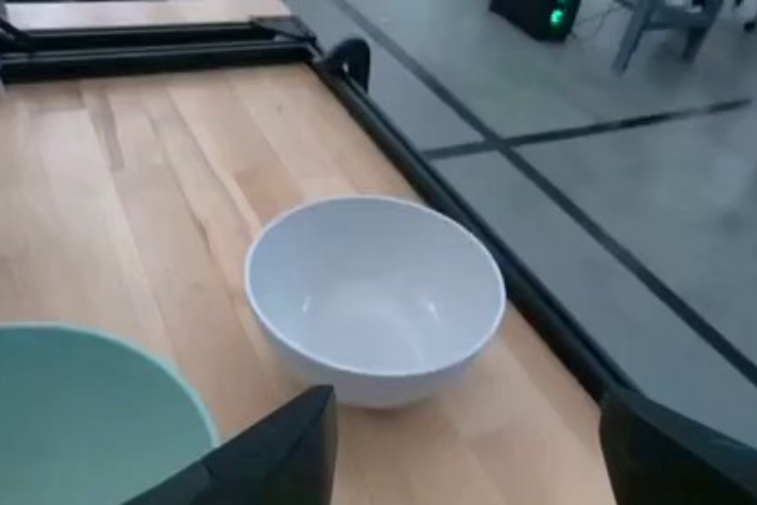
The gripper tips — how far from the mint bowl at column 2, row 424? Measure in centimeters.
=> 23.9
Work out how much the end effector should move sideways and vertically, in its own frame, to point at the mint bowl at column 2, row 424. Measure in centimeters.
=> left: 18.8 and down: 7.7
